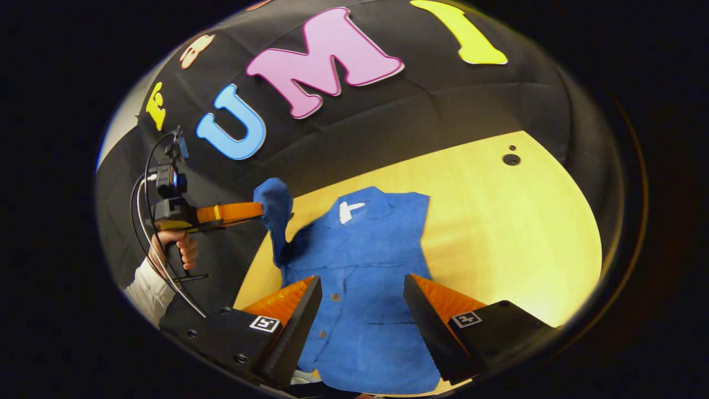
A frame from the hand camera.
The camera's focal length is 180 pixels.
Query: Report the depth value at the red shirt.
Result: This photo doesn't show any red shirt.
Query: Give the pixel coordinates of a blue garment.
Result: column 365, row 266
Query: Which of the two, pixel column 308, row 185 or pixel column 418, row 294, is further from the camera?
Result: Pixel column 308, row 185.
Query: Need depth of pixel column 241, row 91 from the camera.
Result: Approx. 362 millimetres.
